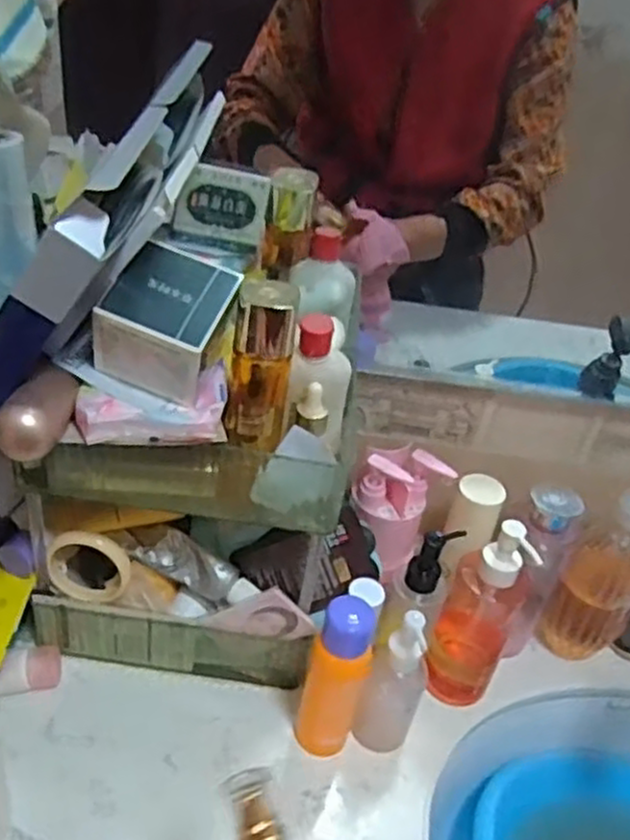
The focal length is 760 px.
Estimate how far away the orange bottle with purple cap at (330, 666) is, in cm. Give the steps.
Edges: (357, 597), (317, 757)
Real span ≈ 12.9 cm
Span in pixels = √((357 - 317)² + (757 - 597)²) = 165 px
Depth = focal length × real span / span in pixels = 760 × 12.9 / 165 = 59.4 cm
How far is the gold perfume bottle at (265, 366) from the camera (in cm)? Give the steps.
Edges: (271, 279), (253, 450)
Real span ≈ 11.9 cm
Span in pixels = √((271 - 253)² + (450 - 279)²) = 172 px
Depth = focal length × real span / span in pixels = 760 × 11.9 / 172 = 52.6 cm
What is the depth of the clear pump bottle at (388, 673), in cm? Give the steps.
Edges: (420, 611), (372, 751)
Real span ≈ 11.8 cm
Span in pixels = √((420 - 372)² + (751 - 611)²) = 148 px
Depth = focal length × real span / span in pixels = 760 × 11.8 / 148 = 60.6 cm
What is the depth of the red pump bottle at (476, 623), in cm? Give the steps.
Edges: (518, 521), (440, 702)
Real span ≈ 16.5 cm
Span in pixels = √((518 - 440)² + (702 - 521)²) = 197 px
Depth = focal length × real span / span in pixels = 760 × 16.5 / 197 = 63.7 cm
